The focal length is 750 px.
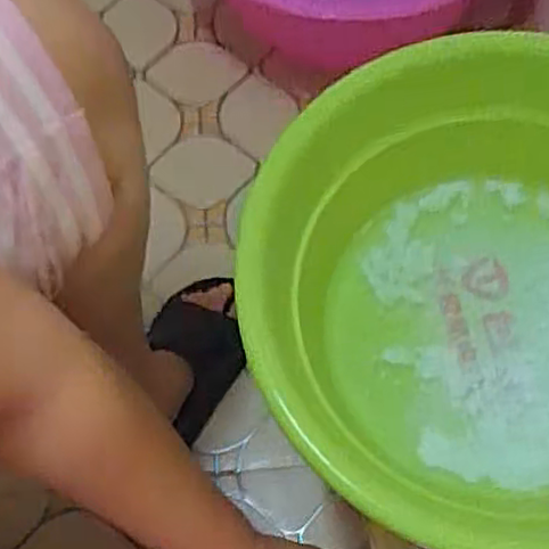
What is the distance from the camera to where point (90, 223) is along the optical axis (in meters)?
0.469

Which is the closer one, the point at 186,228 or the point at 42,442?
the point at 42,442

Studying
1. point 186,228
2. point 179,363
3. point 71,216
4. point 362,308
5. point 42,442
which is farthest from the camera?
point 186,228

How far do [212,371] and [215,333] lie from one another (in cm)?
4.2

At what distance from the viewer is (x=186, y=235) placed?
35.89 inches

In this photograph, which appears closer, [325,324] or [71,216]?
[71,216]

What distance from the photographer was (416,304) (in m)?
0.549

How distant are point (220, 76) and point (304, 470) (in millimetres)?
525

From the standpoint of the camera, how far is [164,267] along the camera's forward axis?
34.63 inches

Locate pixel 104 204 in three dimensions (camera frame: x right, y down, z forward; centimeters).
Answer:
(-10.1, -4.1, 47.0)

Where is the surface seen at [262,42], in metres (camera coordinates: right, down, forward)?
(-0.012, -0.292, 0.998)

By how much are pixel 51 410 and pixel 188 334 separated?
42.1 centimetres

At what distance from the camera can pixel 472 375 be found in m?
0.519

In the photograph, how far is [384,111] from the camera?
0.509 meters

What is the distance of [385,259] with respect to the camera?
564mm

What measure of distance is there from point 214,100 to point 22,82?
0.580 metres

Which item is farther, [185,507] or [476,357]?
[476,357]

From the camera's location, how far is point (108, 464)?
0.415 meters

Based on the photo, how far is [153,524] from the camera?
1.524ft

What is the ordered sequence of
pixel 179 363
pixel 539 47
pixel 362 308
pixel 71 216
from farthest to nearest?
1. pixel 179 363
2. pixel 362 308
3. pixel 539 47
4. pixel 71 216

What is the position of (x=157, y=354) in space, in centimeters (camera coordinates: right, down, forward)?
(-11.4, 8.0, 74.6)

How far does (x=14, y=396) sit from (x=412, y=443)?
269 millimetres

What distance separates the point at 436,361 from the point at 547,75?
0.205 m
